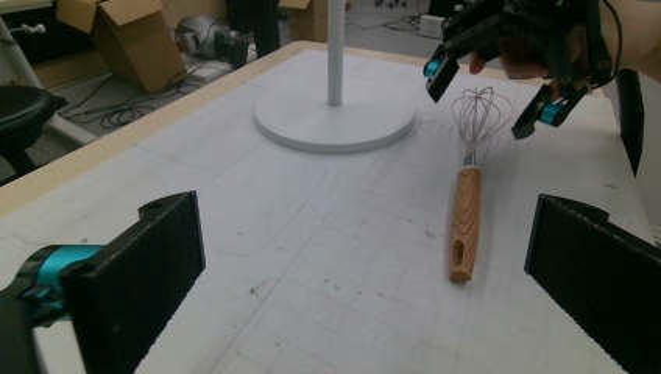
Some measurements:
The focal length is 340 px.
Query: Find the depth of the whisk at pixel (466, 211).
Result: approximately 27.3 centimetres
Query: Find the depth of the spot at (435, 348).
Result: approximately 20.7 centimetres
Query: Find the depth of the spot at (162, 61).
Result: approximately 196.1 centimetres
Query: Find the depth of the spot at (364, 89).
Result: approximately 48.4 centimetres
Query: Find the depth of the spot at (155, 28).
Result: approximately 184.7 centimetres
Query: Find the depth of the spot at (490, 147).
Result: approximately 38.5 centimetres
